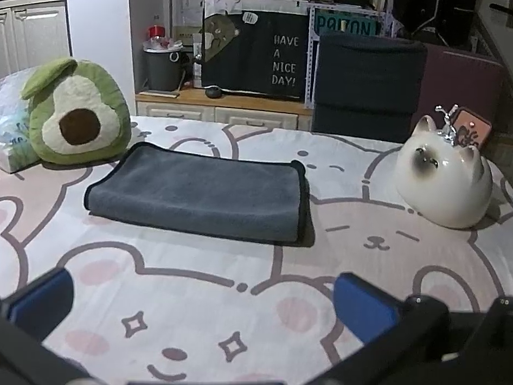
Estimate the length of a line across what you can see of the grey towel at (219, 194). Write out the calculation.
Physical size ≈ 30.8 cm
Edge pixels: (101, 180), (308, 205)
Apparent size = sqrt((308 - 101)^2 + (205 - 180)^2) = 209 px
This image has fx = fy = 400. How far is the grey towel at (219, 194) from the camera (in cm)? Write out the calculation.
Depth = focal length * physical size / apparent size = 400 * 30.8 / 209 = 58.9 cm
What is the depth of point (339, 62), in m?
1.257
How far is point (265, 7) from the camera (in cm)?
210.3
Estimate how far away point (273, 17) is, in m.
2.120
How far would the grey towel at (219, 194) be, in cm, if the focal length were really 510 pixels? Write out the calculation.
Depth = focal length * physical size / apparent size = 510 * 30.8 / 209 = 75.2 cm
